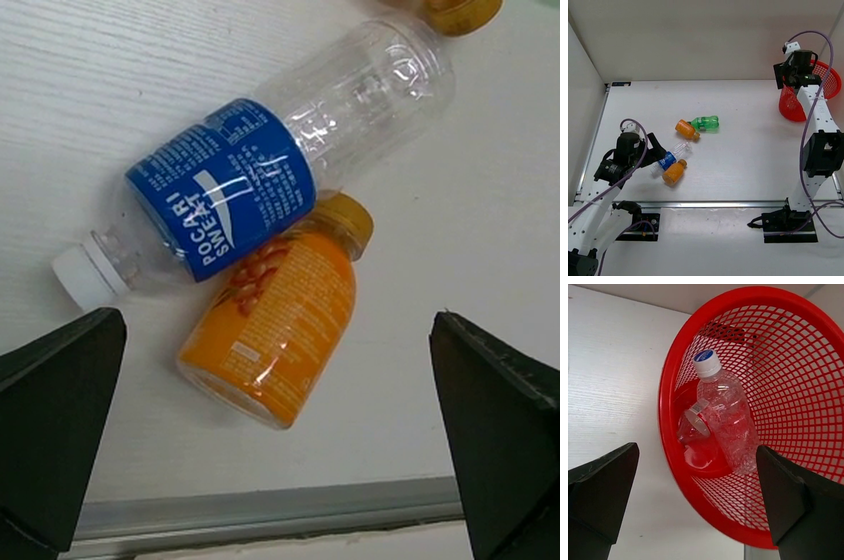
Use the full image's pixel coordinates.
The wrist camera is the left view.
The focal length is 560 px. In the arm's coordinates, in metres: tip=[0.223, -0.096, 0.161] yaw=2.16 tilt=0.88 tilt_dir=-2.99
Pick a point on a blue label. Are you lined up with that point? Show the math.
Blue label: pixel (228, 190)
Where the gripper would land, going straight down: (175, 274)
Gap right in the image: about 0.020 m
Gap up in the image: about 0.036 m
Image right, in the arm's axes = (cos(yaw), sin(yaw)) = (cos(2.16), sin(2.16)) = (-0.556, 0.831)
Image up, in the arm's axes = (-sin(yaw), cos(yaw)) = (-0.831, -0.556)
Move = gap right * image right + gap up * image up = 0.020 * (-0.556, 0.831) + 0.036 * (-0.831, -0.556) = (-0.041, -0.003) m
Goal = tip + move = (0.223, -0.096) + (-0.041, -0.003) = (0.182, -0.099) m
Length of the move = sqrt((-0.041)^2 + (-0.003)^2) = 0.041 m
Lined up (within 0.02 m)? 0.041 >= 0.02, so no
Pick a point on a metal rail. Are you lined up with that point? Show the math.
Metal rail: pixel (278, 504)
Where the gripper would land, going straight down: (175, 274)
Gap right in the image: about 0.072 m
Gap up in the image: about -0.151 m
Image right, in the arm's axes = (cos(yaw), sin(yaw)) = (cos(2.16), sin(2.16)) = (-0.556, 0.831)
Image up, in the arm's axes = (-sin(yaw), cos(yaw)) = (-0.831, -0.556)
Move = gap right * image right + gap up * image up = 0.072 * (-0.556, 0.831) + (-0.151) * (-0.831, -0.556) = (0.085, 0.144) m
Goal = tip + move = (0.223, -0.096) + (0.085, 0.144) = (0.308, 0.048) m
Length of the move = sqrt(0.085^2 + 0.144^2) = 0.167 m
Lined up (within 0.02 m)? 0.167 >= 0.02, so no
